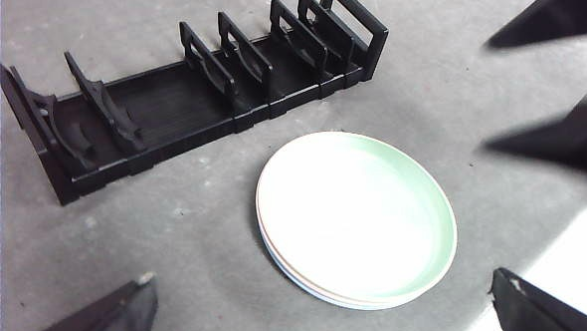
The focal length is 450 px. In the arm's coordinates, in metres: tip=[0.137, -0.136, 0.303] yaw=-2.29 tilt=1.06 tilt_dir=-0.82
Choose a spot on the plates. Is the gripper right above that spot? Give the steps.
Plates: at (356, 218)
Where the gripper would land: below the image
Gap right in the image ≈ 0.080 m
Gap up in the image ≈ 0.216 m
Image right, in the arm's axes = (cos(yaw), sin(yaw)) = (cos(-2.29), sin(-2.29)) = (-0.659, -0.752)
Image up, in the arm's axes = (-sin(yaw), cos(yaw)) = (0.752, -0.659)
Move = gap right * image right + gap up * image up = 0.080 * (-0.659, -0.752) + 0.216 * (0.752, -0.659) = (0.110, -0.203) m
Target = tip + move = (0.137, -0.136) + (0.110, -0.203) = (0.247, -0.339) m
Distance to move = sqrt(0.110^2 + (-0.203)^2) = 0.231 m
Lined up (within 0.02 m)? 0.231 >= 0.02, so no
